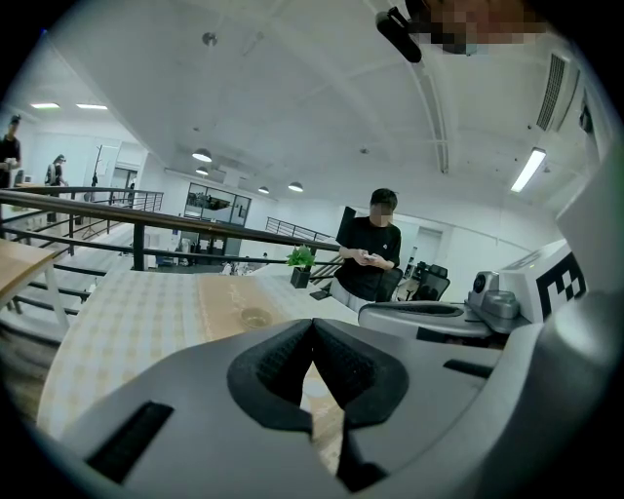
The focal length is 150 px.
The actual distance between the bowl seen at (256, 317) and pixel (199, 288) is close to 31.4 cm.
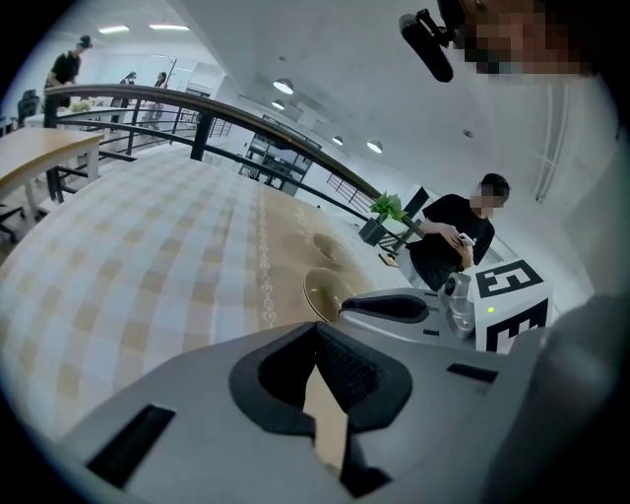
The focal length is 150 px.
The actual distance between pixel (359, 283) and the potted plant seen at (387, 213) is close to 36.9 cm.
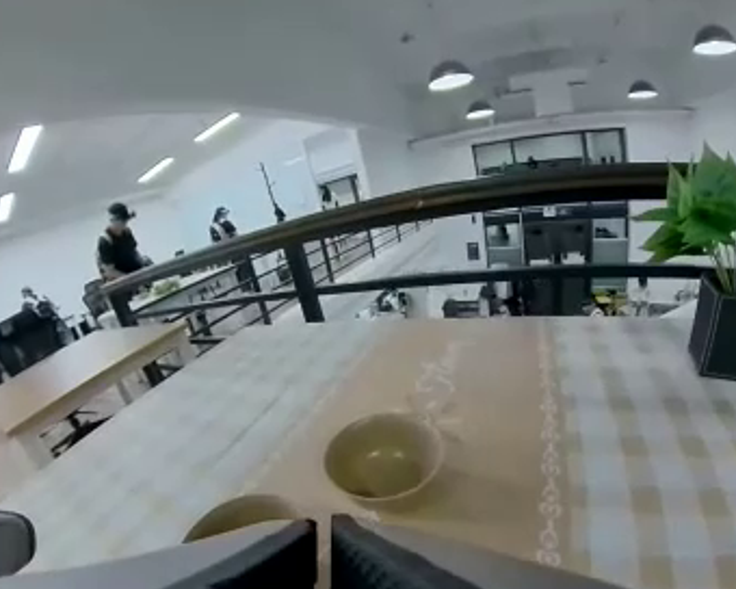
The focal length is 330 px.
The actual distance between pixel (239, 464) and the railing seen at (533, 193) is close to 77.8 cm.
